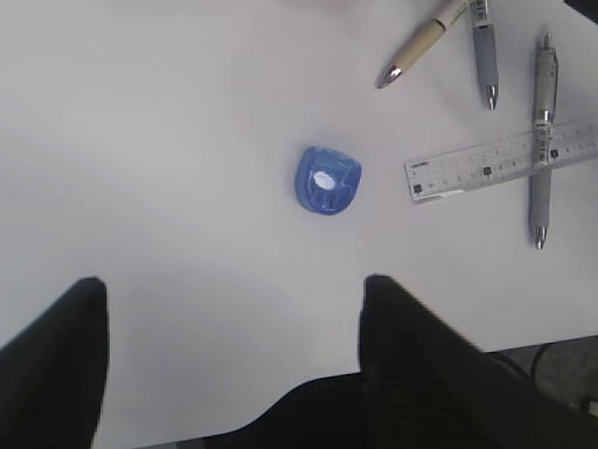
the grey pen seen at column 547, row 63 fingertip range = 36.9 cm.
